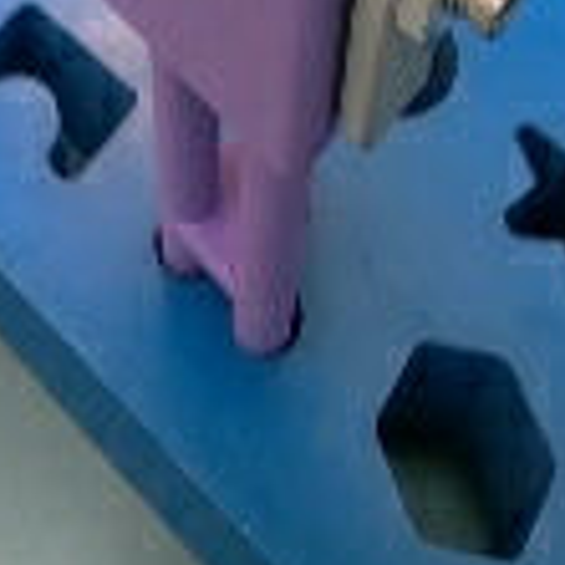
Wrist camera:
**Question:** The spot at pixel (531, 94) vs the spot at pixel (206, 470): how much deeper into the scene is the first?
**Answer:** approximately 2.2in

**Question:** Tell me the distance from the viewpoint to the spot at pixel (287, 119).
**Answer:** approximately 5.1in

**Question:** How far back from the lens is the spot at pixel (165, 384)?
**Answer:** approximately 8.0in

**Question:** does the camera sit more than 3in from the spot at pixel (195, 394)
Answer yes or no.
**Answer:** yes

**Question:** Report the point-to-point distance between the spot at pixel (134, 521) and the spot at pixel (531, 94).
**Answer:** approximately 6.1in

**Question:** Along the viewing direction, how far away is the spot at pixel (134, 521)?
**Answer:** approximately 9.3in

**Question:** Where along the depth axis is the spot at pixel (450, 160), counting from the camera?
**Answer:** approximately 9.3in

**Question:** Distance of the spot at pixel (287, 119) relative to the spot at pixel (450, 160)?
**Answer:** approximately 4.6in

